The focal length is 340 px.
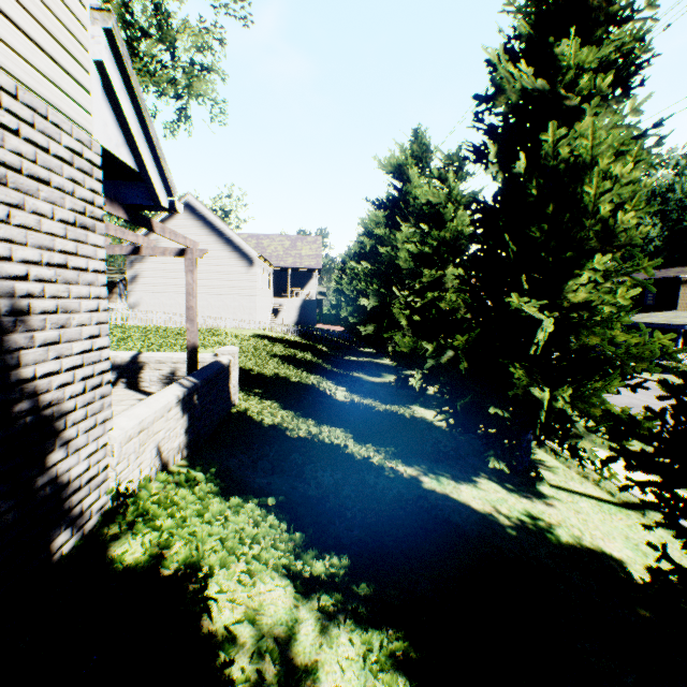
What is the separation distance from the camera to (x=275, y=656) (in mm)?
2305

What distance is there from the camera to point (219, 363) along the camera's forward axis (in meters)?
7.17

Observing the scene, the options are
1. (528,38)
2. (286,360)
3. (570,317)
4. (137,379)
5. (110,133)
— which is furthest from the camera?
(286,360)

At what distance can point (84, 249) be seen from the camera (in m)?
2.94

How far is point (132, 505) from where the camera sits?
353 cm

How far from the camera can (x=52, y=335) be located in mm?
2600

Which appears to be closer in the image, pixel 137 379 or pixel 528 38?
pixel 528 38

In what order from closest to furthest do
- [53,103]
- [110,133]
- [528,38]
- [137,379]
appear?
[53,103]
[110,133]
[528,38]
[137,379]

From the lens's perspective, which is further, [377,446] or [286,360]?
[286,360]

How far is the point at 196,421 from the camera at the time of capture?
5.72 m

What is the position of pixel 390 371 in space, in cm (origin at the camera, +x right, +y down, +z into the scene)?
(257, 156, 1889)

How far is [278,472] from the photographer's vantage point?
5.64m

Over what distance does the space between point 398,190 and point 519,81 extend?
11804 millimetres

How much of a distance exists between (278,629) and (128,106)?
479 cm

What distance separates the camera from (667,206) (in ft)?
162

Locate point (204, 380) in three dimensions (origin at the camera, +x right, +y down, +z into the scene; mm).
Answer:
(-2417, 644, 5973)

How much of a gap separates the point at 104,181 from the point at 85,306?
6.72 feet

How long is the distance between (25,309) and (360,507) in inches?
172

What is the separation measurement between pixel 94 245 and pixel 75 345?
36.2 inches

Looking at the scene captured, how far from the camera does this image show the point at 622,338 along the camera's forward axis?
18.9 feet

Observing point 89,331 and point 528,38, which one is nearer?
point 89,331

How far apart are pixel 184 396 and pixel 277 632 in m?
3.49

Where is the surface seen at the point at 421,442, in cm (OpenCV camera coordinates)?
(193, 246, 851)
